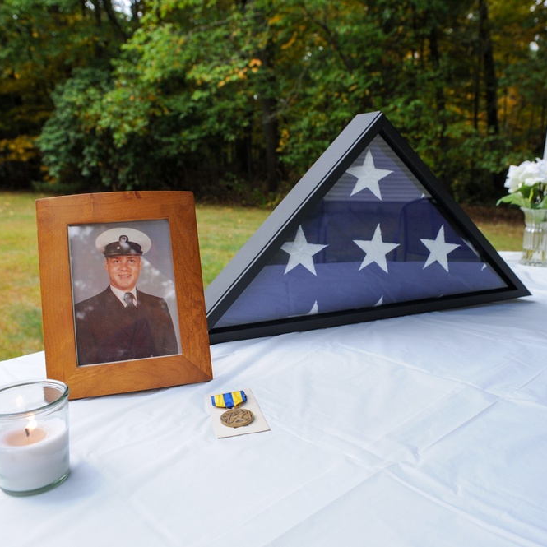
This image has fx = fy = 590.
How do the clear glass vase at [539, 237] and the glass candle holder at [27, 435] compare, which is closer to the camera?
the glass candle holder

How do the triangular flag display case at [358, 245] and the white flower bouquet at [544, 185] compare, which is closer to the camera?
the triangular flag display case

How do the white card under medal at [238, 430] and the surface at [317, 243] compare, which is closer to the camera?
the white card under medal at [238, 430]

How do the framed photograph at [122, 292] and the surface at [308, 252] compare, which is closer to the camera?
the framed photograph at [122, 292]

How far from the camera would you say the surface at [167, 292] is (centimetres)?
71.6 centimetres

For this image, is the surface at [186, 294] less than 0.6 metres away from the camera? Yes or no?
no

